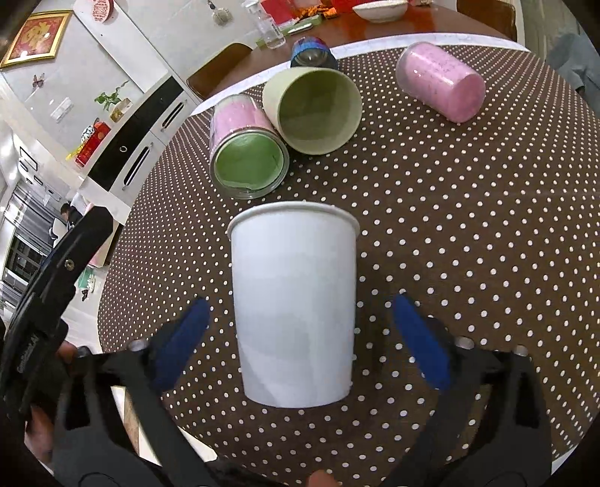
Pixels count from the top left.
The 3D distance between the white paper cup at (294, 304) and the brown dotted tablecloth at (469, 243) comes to 0.115 m.
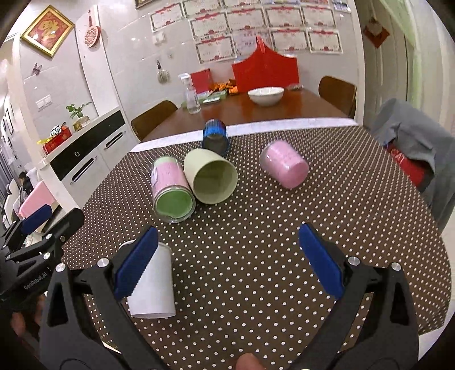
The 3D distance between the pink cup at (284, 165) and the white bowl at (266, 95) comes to 0.523 m.
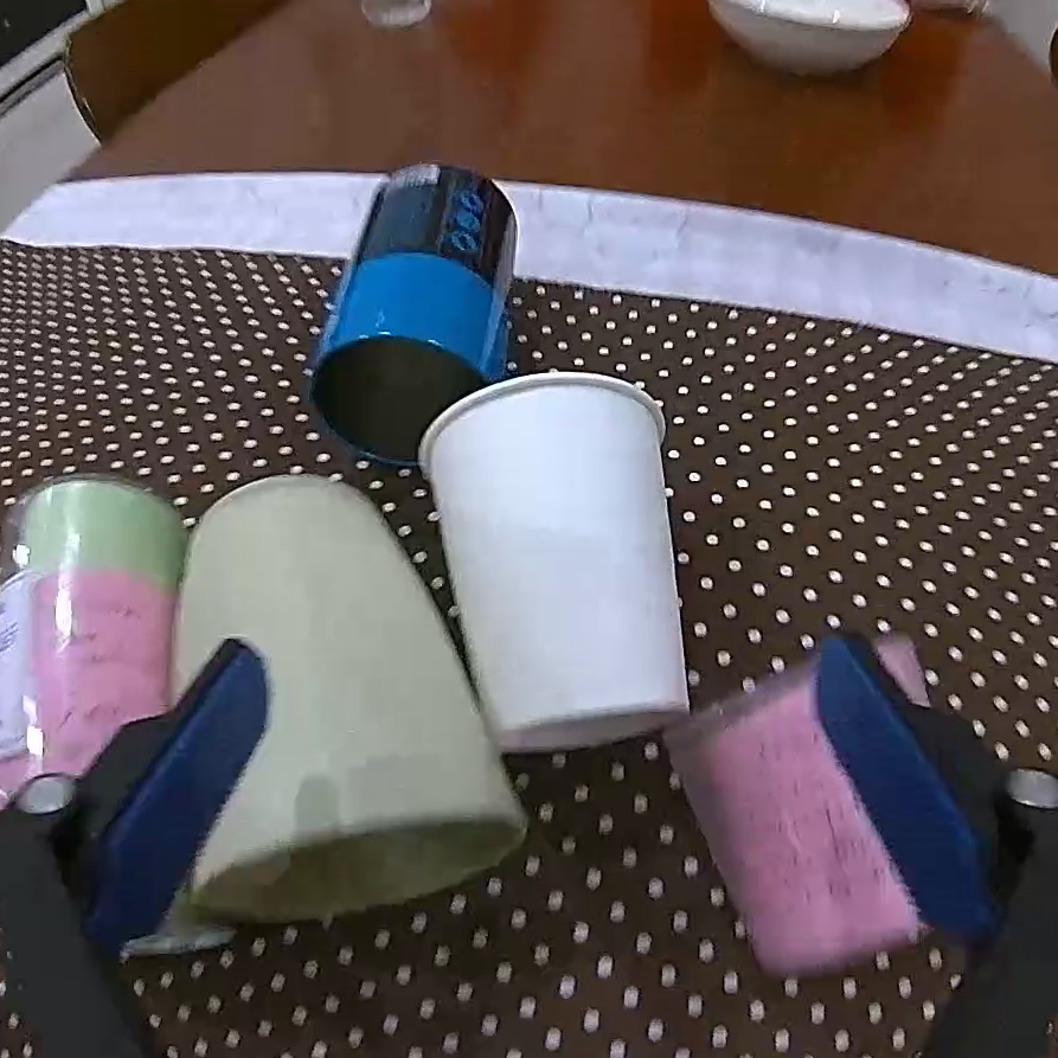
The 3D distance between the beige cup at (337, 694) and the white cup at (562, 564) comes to 0.063 m.
